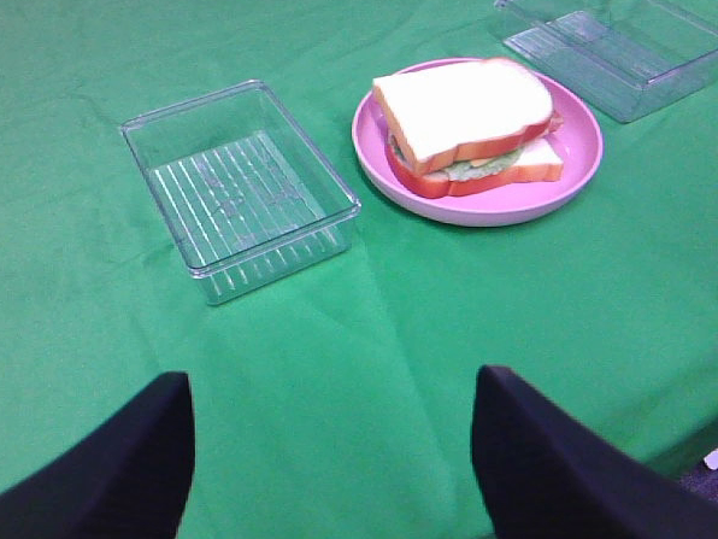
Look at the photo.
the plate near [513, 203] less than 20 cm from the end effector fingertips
No
